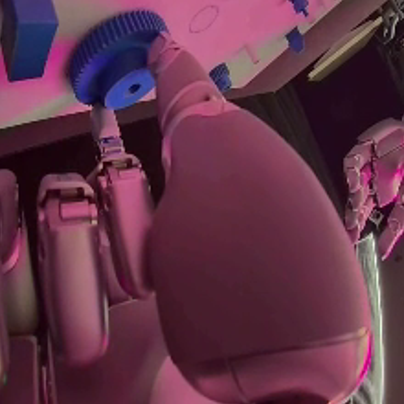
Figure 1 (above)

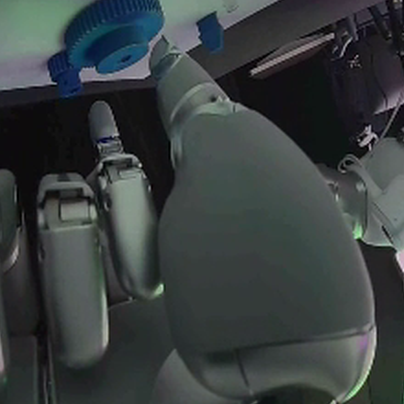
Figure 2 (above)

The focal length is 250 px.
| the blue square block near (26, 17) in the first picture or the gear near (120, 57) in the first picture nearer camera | The blue square block. |
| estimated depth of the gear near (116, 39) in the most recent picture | 4.5 inches. |
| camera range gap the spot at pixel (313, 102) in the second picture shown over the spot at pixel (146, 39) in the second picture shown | 77.7 inches. |
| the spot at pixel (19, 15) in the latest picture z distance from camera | 2.9 inches. |
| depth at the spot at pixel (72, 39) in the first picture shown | 3.7 inches. |
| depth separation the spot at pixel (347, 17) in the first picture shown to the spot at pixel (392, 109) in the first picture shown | 57.2 inches. |
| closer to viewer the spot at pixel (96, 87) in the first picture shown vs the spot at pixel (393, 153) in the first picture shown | The spot at pixel (96, 87) in the first picture shown. |
